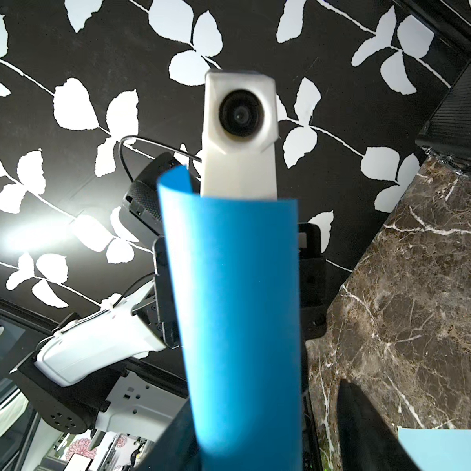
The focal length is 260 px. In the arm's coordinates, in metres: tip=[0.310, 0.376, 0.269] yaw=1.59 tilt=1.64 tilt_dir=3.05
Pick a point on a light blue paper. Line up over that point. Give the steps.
Light blue paper: at (442, 450)
Where the gripper would land: right of the picture
Error right in the picture ≈ -0.079 m
Error up in the picture ≈ 0.126 m
Picture right, in the arm's axes = (cos(yaw), sin(yaw)) = (cos(1.59), sin(1.59)) = (-0.019, 1.000)
Picture up, in the arm's axes = (-sin(yaw), cos(yaw)) = (-1.000, -0.019)
Move = error right · picture right + error up · picture up = -0.079 · (-0.019, 1.000) + 0.126 · (-1.000, -0.019) = (-0.124, -0.081) m
Target = tip + move = (0.310, 0.376) + (-0.124, -0.081) = (0.186, 0.295) m
Distance to move = √((-0.124)² + (-0.081)²) = 0.148 m
Lined up before moving (within 0.02 m)? 0.148 ≥ 0.02, so no
